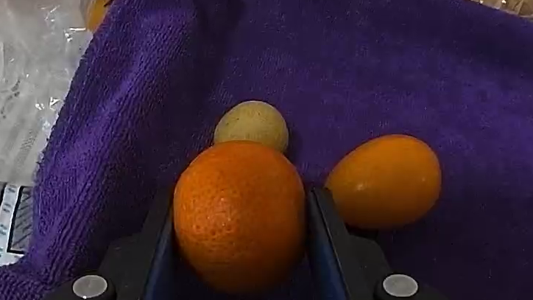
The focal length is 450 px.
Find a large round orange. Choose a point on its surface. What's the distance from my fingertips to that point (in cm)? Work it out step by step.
Where the fingertips would meet: pixel (241, 202), depth ≈ 13.1 cm
Large round orange: pixel (240, 197), depth ≈ 10.0 cm
Ahead = object depth - fingertip depth = 10.0 - 13.1 = -3.1 cm
Right of the fingertips ≈ 0.0 cm
Down from the fingertips ≈ -1.0 cm
Straight-line distance = sqrt(ahead^2 + right^2 + down^2) = sqrt((-3.1)^2 + 0.0^2 + (-1.0)^2) = 3.3 cm
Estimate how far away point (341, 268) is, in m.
0.083
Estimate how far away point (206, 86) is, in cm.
17.4
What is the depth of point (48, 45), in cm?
17.4
